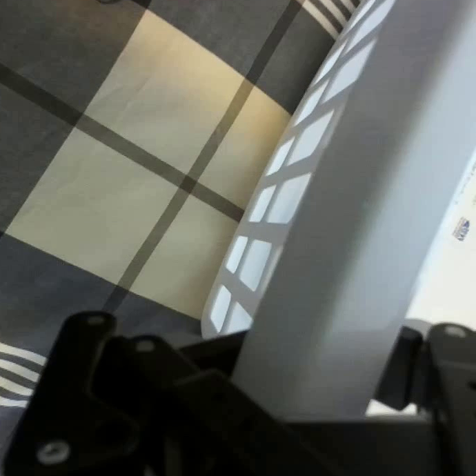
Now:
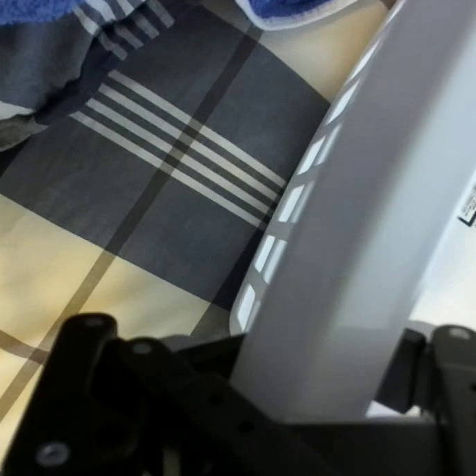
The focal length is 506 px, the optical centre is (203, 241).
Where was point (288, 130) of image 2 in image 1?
out of view
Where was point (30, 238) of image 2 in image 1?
[181, 62]
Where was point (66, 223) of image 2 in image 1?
[214, 49]
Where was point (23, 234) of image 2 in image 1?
[174, 58]
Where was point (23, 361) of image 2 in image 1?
[174, 190]
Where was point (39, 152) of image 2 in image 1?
out of view
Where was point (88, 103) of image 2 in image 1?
out of view
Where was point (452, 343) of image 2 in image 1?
on the gripper
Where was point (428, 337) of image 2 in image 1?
on the gripper
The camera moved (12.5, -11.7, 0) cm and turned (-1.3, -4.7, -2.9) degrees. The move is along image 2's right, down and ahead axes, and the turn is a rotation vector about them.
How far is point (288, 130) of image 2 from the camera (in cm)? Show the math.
In image 1: out of view, so can't triangulate
Depth by eye ≈ 33.8 cm
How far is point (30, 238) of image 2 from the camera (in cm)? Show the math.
In image 1: (181, 62)
Lens distortion: small
With the camera's turn undone = (181, 62) rotated by (1.3, 4.7, 2.9) degrees = (232, 49)
Shift in x = 232 - 30 = 202 px
Pixels from centre = 232 - 203 = 29 px
Depth = (focal length × move right - pixels from centre × move ahead) / shift = (506 × 12.5 - 29 × 0) / 202 = (6325 - 0) / 202 = 6325 / 202 = 31.3 cm
